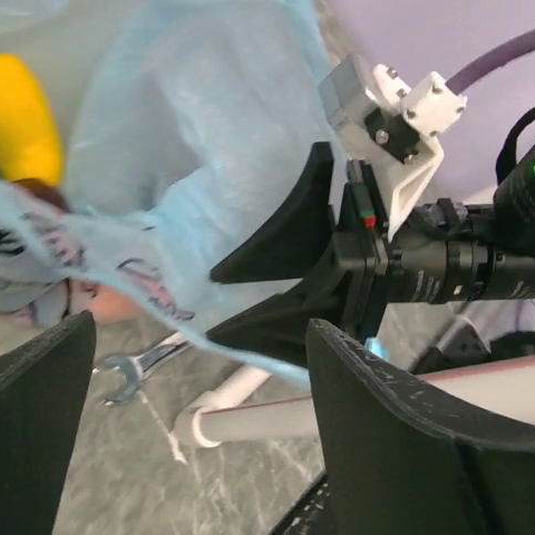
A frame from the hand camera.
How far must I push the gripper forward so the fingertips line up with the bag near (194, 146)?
19.7 centimeters
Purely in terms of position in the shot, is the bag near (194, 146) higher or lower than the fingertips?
higher
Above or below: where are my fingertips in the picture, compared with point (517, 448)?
above
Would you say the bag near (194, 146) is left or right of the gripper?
left
